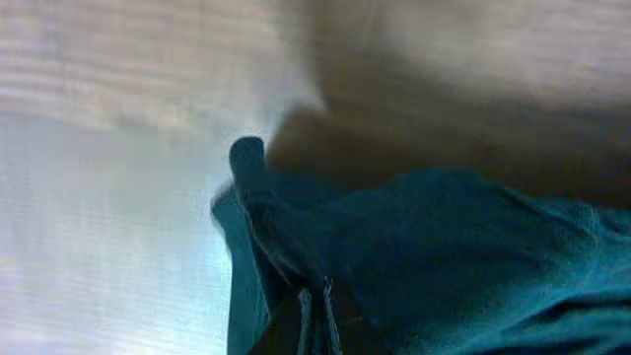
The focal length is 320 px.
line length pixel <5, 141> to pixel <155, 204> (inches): 4.1
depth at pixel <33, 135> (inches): 8.2
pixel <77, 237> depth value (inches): 8.9
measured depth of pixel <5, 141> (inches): 8.2
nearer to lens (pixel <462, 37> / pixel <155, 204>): pixel <462, 37>
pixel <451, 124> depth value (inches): 7.5
